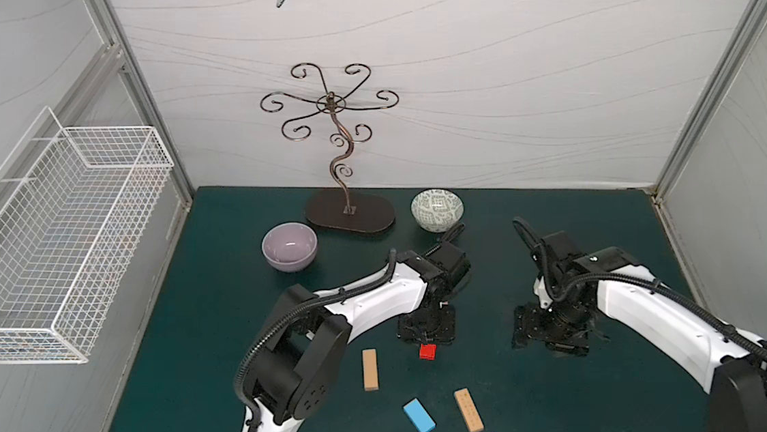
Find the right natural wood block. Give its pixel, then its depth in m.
(474, 424), 0.864 m
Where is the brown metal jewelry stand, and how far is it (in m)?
(369, 213), 1.179 m
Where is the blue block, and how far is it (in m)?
(420, 418), 0.872 m
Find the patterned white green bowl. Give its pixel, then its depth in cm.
(435, 210), 118.9 cm
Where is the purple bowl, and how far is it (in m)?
(290, 246), 1.091 m
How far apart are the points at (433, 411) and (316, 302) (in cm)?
42.0
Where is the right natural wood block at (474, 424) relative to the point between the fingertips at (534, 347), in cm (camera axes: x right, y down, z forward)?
-10.8, 12.9, -1.5
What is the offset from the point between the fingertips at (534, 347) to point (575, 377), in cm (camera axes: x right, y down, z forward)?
8.4, 6.3, 3.4
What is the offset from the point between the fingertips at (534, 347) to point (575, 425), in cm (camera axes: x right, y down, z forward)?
7.3, 13.8, 0.3
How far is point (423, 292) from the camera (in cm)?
70.7
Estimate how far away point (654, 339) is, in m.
0.568
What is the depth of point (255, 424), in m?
0.583
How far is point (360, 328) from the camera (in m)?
0.583
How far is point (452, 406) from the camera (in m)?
0.898
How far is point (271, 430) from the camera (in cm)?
57.2
